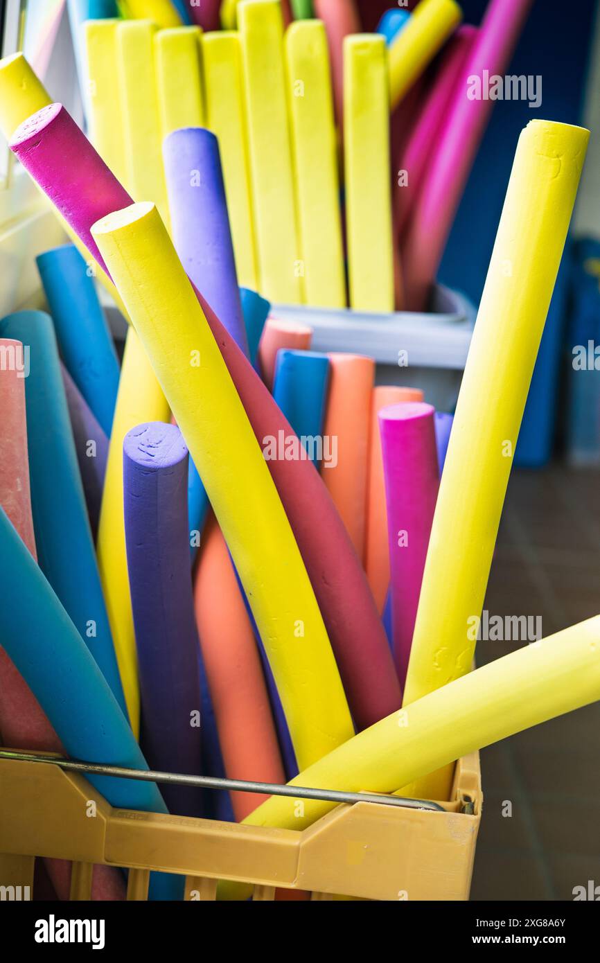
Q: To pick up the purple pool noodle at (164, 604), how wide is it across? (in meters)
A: 0.063 m
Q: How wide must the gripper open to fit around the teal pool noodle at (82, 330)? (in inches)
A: 2.5 in
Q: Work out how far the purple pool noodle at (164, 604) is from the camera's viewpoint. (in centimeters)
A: 147.1 cm
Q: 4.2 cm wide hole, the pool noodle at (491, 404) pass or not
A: nope
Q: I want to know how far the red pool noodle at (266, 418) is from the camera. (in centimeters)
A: 149.5 cm
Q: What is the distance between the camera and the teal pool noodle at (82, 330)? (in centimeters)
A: 182.6 cm
